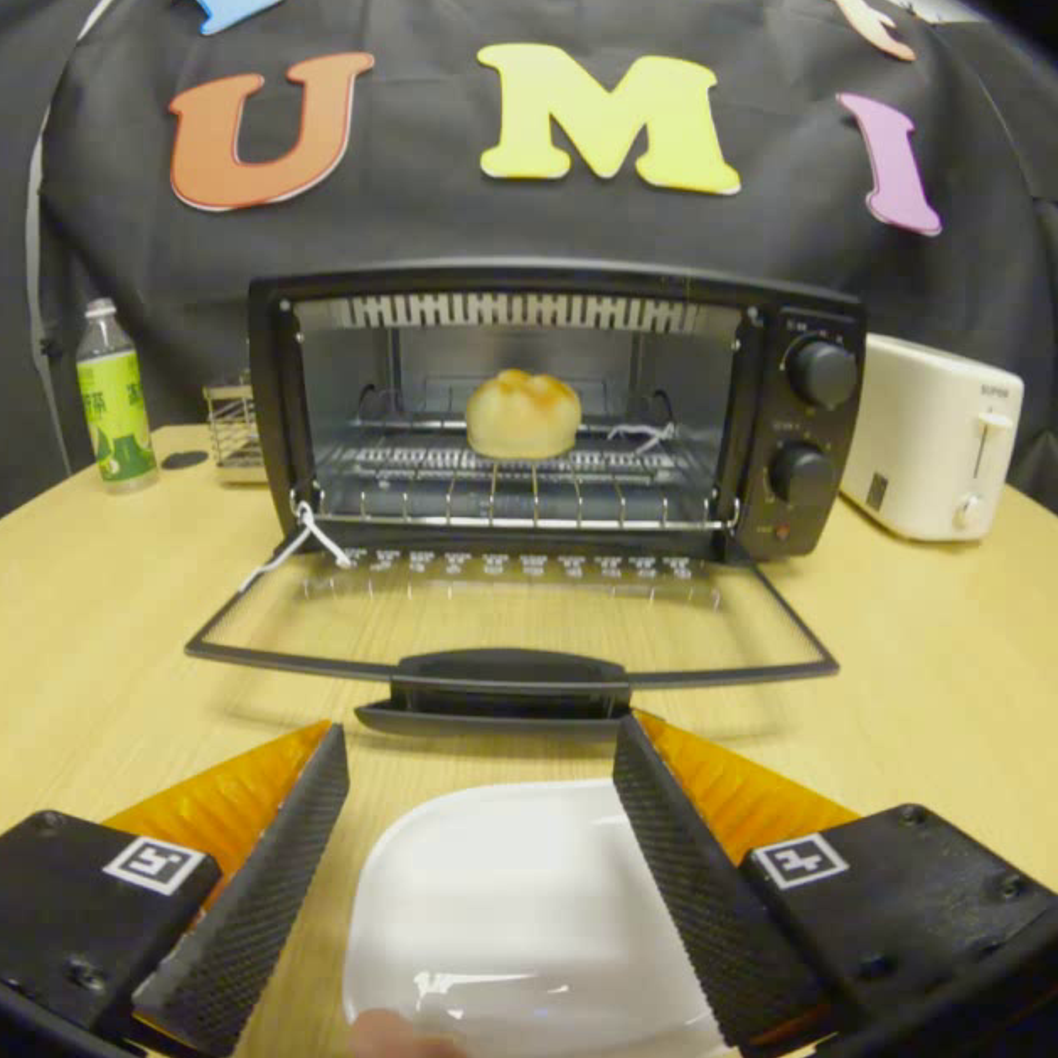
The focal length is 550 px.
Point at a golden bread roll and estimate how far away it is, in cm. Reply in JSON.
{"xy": [523, 413], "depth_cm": 28.0}
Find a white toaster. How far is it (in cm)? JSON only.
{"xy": [930, 438], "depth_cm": 29.7}
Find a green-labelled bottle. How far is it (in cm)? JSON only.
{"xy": [115, 396], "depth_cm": 40.4}
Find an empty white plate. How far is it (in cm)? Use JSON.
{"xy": [518, 910], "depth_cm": 12.6}
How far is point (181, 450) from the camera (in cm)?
56.4
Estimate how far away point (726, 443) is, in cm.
27.8
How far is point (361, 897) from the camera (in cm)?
13.0
